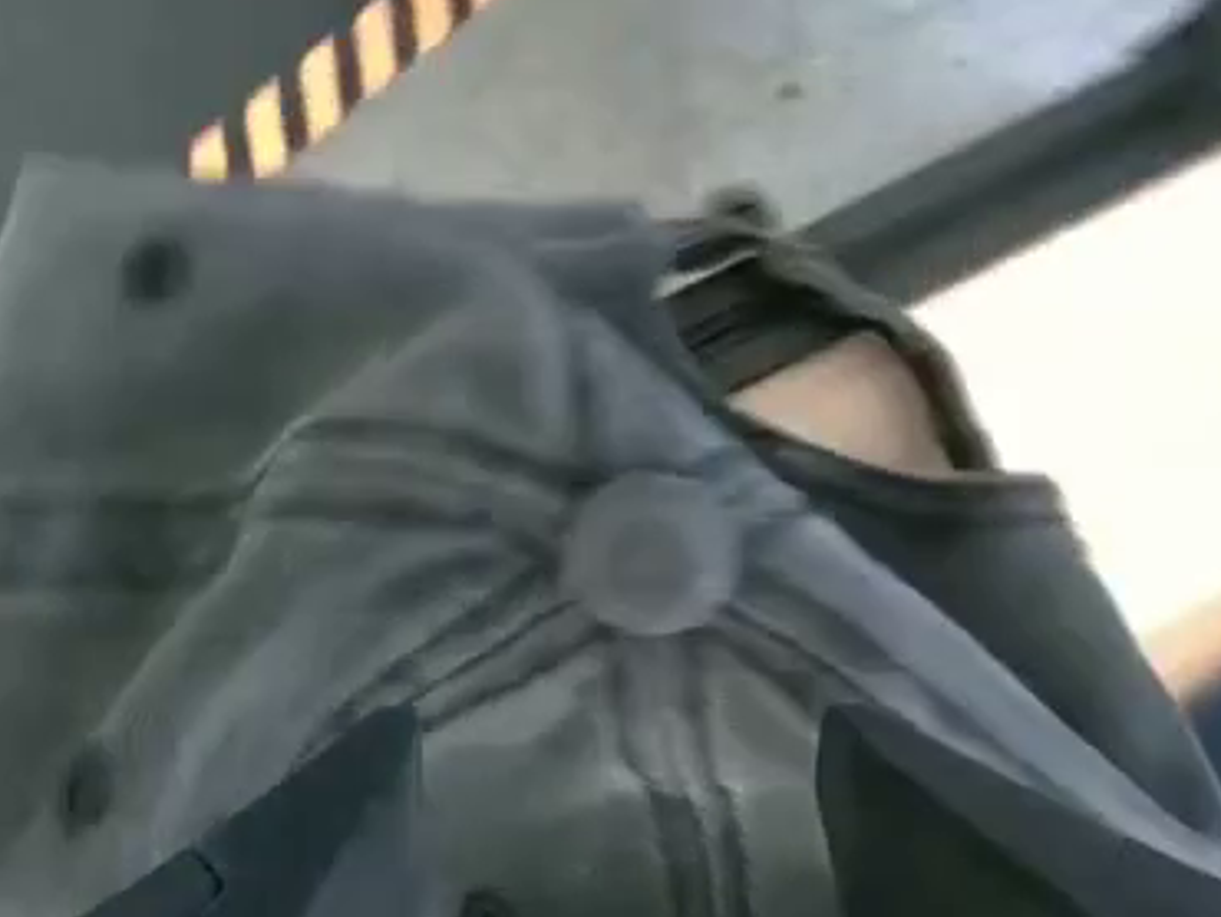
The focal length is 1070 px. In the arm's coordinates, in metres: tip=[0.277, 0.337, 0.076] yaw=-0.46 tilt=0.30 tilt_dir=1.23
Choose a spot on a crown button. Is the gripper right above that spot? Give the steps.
Crown button: at (648, 555)
Where the gripper would land: (640, 744)
Offset right in the image ≈ 0.001 m
Offset up in the image ≈ 0.021 m
Image right, in the arm's axes = (cos(yaw), sin(yaw)) = (cos(-0.46), sin(-0.46)) = (0.896, -0.444)
Image up, in the arm's axes = (-sin(yaw), cos(yaw)) = (0.444, 0.896)
Move = offset right × image right + offset up × image up = 0.001 × (0.896, -0.444) + 0.021 × (0.444, 0.896) = (0.010, 0.018) m
New position = tip + move = (0.277, 0.337) + (0.010, 0.018) = (0.287, 0.355) m
Distance to move = √(0.010² + 0.018²) = 0.021 m
Lined up (within 0.02 m)? 0.021 ≥ 0.02, so no
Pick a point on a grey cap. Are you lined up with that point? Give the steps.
Grey cap: at (612, 423)
Where the gripper would land: (640, 744)
Offset right in the image ≈ -0.004 m
Offset up in the image ≈ 0.038 m
Image right, in the arm's axes = (cos(yaw), sin(yaw)) = (cos(-0.46), sin(-0.46)) = (0.896, -0.444)
Image up, in the arm's axes = (-sin(yaw), cos(yaw)) = (0.444, 0.896)
Move = offset right × image right + offset up × image up = -0.004 × (0.896, -0.444) + 0.038 × (0.444, 0.896) = (0.013, 0.036) m
New position = tip + move = (0.277, 0.337) + (0.013, 0.036) = (0.290, 0.373) m
Distance to move = √(0.013² + 0.036²) = 0.038 m
Lined up (within 0.02 m)? 0.038 ≥ 0.02, so no
